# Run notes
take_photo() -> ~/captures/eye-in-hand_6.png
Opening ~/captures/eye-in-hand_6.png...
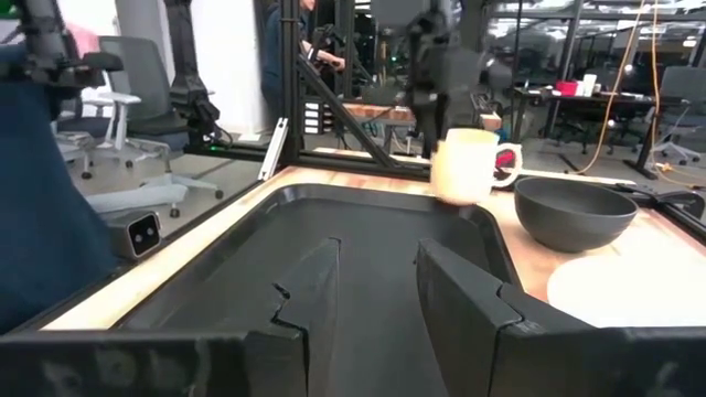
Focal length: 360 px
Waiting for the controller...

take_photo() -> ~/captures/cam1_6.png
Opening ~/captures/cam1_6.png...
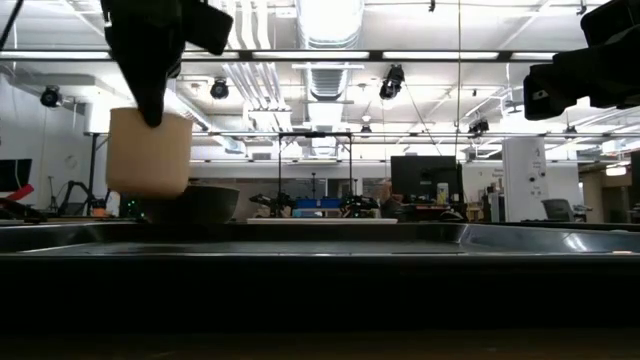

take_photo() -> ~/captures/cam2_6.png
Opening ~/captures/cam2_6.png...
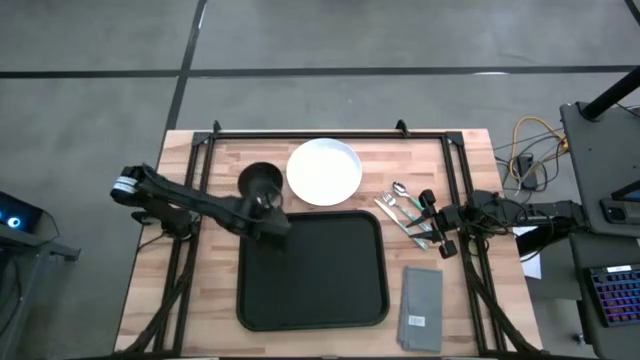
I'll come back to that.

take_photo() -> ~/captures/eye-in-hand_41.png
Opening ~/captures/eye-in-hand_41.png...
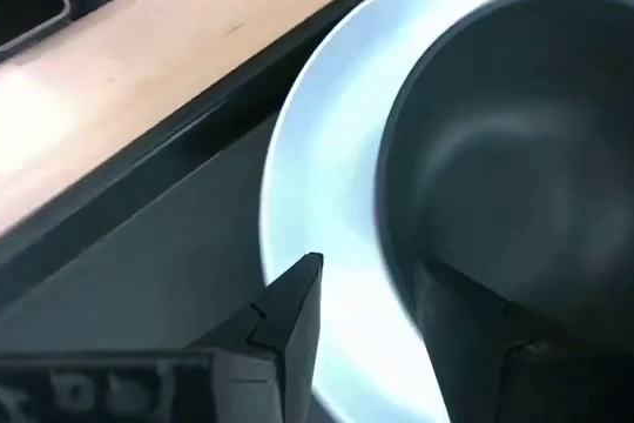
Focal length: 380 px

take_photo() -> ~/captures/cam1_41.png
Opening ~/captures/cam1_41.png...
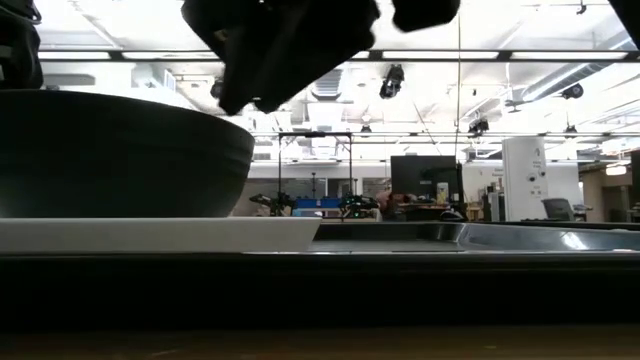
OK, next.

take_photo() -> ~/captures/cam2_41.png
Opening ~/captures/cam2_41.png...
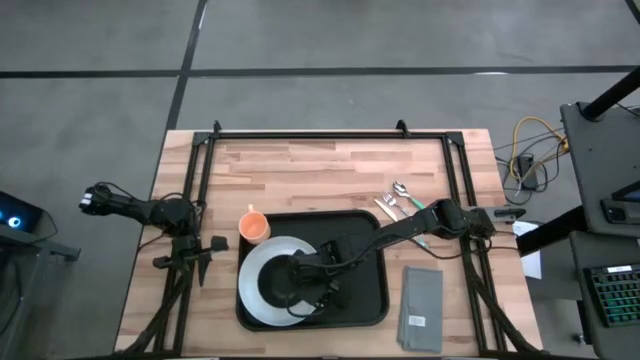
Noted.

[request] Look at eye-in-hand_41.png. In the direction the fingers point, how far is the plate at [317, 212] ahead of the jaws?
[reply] About 2.8 in.
